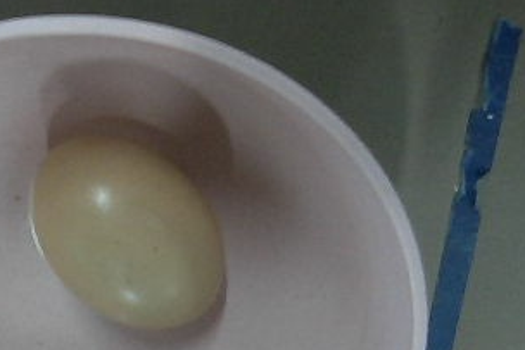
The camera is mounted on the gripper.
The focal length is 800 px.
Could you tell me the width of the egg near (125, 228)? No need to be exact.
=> Around 2in across.
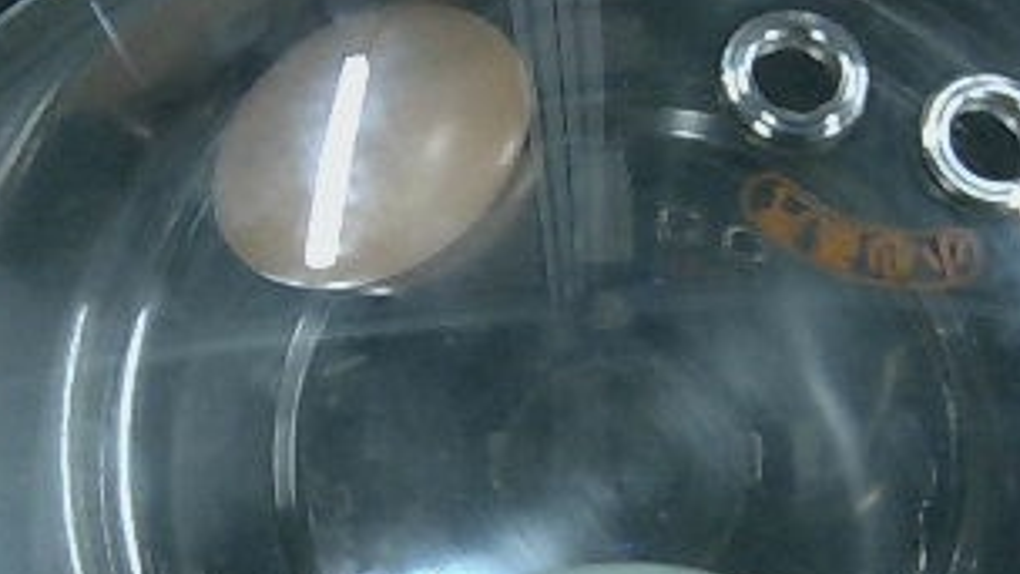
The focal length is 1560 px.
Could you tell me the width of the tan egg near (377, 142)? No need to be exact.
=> Around 2in across.
